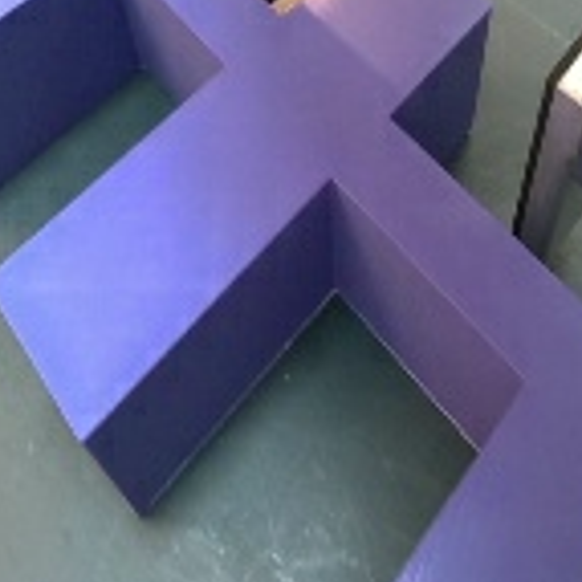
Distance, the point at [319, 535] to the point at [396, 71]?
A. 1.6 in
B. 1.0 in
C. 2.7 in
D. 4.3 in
C. 2.7 in

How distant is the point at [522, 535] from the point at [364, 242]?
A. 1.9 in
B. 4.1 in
A. 1.9 in

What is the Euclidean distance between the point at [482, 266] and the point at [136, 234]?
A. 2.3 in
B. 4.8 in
A. 2.3 in

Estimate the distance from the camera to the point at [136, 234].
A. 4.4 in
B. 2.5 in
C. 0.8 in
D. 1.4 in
A. 4.4 in

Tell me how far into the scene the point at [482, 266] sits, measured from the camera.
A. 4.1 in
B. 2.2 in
A. 4.1 in

